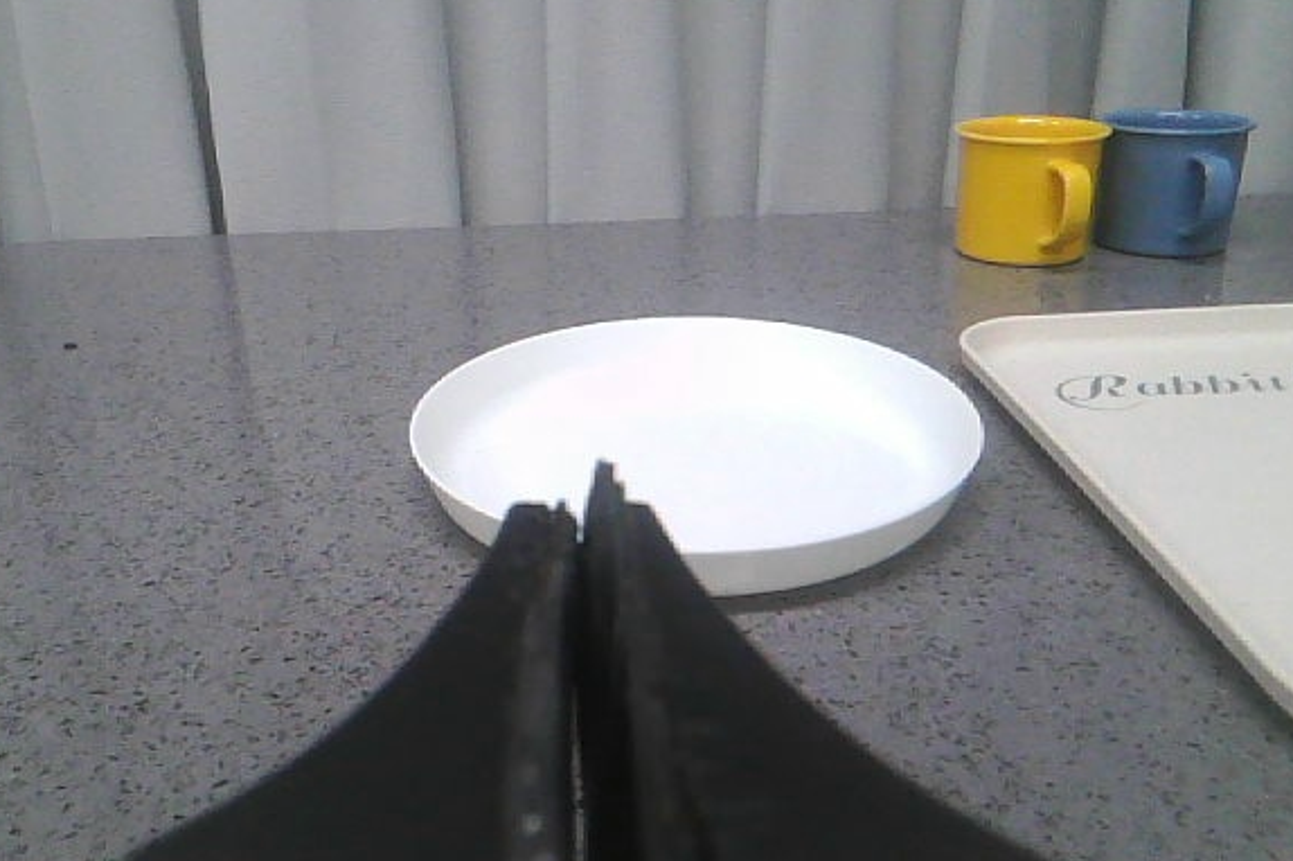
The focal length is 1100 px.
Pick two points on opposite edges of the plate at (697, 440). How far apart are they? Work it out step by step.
Real span ≈ 17.2 cm
Edge pixels: (413, 457), (981, 457)
Span in the image = 981 - 413 = 568 px
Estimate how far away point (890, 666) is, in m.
0.27
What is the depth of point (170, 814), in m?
0.23
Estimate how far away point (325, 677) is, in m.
0.27
